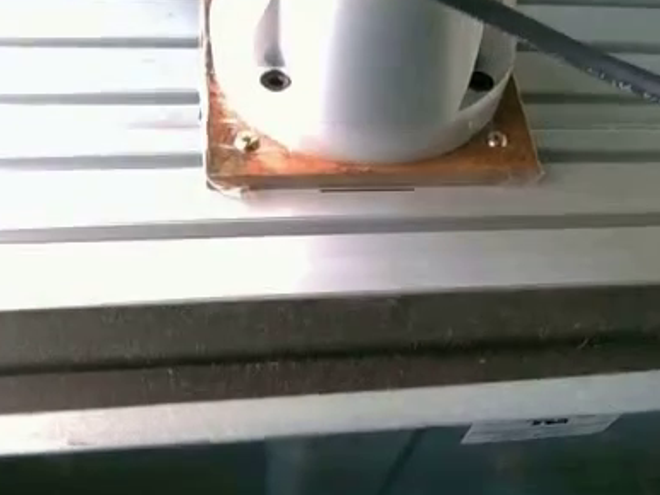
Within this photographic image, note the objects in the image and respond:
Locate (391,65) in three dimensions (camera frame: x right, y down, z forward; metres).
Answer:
(0.025, -0.073, 0.281)

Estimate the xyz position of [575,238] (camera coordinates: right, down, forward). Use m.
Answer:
(0.115, -0.004, 0.315)

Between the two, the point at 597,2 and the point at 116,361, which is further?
the point at 597,2

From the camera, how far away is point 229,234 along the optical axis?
11.82 inches

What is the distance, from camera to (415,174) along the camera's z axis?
320 mm

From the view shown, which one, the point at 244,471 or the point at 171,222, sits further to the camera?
the point at 171,222

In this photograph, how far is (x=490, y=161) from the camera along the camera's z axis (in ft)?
1.066

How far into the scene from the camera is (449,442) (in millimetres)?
132

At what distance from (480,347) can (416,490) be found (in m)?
0.092

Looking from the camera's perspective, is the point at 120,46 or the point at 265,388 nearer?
the point at 265,388

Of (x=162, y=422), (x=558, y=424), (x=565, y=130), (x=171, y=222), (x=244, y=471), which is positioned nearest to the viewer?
(x=162, y=422)

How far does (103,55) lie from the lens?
1.170ft

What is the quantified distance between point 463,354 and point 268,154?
0.239 m

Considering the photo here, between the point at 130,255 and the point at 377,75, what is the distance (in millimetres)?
128

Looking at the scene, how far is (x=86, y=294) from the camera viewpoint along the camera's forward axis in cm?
27.9

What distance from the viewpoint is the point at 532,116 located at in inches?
14.03

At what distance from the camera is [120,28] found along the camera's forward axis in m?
0.368

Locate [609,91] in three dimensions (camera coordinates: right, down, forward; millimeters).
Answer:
(152, -84, 373)

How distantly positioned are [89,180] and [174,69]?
0.080m

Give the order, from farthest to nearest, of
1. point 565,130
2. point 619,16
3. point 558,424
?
point 619,16 > point 565,130 > point 558,424

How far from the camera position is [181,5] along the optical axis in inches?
15.01

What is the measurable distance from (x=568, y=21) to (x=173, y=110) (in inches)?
9.14
